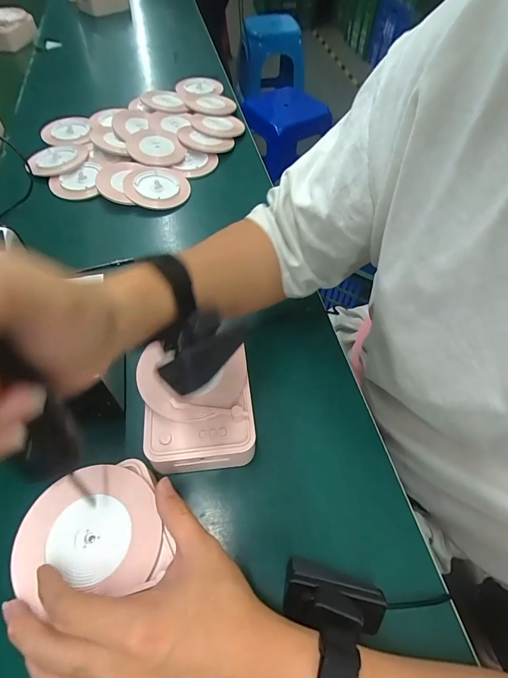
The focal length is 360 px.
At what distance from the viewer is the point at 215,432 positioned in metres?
0.318

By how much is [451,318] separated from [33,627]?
0.322 meters

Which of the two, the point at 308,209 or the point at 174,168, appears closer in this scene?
the point at 308,209

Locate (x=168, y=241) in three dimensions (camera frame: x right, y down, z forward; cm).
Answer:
(-12.1, -13.8, 51.3)

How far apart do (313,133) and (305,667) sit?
1.453m

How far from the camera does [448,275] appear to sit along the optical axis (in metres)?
0.224

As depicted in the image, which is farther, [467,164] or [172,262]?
[172,262]

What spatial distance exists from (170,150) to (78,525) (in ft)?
1.866

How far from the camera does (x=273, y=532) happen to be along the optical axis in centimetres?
31.9

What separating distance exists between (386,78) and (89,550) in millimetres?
379

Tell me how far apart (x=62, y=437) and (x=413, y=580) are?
0.979 feet

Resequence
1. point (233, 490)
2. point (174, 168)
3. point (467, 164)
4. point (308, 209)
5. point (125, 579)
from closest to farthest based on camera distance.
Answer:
point (467, 164) < point (125, 579) < point (308, 209) < point (233, 490) < point (174, 168)

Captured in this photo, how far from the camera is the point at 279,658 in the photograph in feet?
0.716

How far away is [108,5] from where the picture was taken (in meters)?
1.013

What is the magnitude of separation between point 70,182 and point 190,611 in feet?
1.938

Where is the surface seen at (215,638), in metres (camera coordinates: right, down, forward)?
(-0.023, 0.179, 0.215)

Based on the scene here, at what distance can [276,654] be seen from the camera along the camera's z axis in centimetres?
21.8

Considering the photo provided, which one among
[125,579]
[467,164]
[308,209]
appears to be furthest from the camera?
[308,209]

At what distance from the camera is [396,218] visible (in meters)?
0.241

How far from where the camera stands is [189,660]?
0.210 metres

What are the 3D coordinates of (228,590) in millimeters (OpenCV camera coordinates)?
(-17, 164, 235)

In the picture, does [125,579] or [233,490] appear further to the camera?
[233,490]

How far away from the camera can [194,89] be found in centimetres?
75.4
